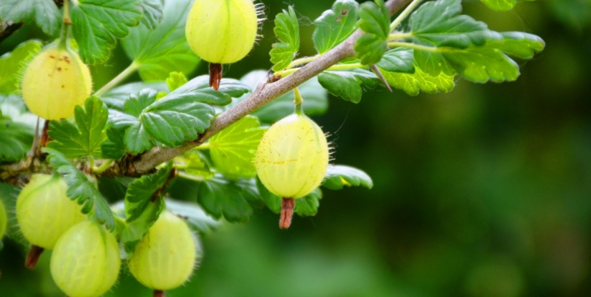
Distance of the ripe gooseberry at pixel (291, 160) from the lens, in inches? Round it. 9 in
I need the actual distance from the yellow-green gooseberry at pixel (45, 213) to the ripe gooseberry at pixel (291, 160), not the on-screen one. Report lengths in inches. Round it. 3 in
quick q: the surface at (286, 19) under 6.2 in from the cam? no
